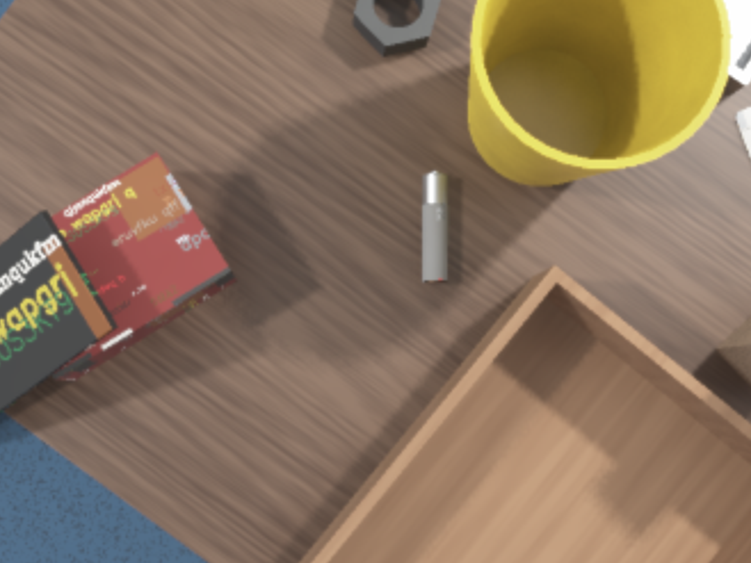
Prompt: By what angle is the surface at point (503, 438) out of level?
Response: Approx. 0 deg.

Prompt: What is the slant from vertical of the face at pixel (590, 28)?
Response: Approx. 7 deg.

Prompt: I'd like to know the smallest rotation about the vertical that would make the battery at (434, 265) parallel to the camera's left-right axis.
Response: Approx. 89 deg.

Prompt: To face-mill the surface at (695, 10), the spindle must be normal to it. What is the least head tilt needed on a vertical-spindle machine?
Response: Approx. 83 deg.

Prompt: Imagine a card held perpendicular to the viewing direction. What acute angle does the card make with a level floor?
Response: Approx. 6 deg.

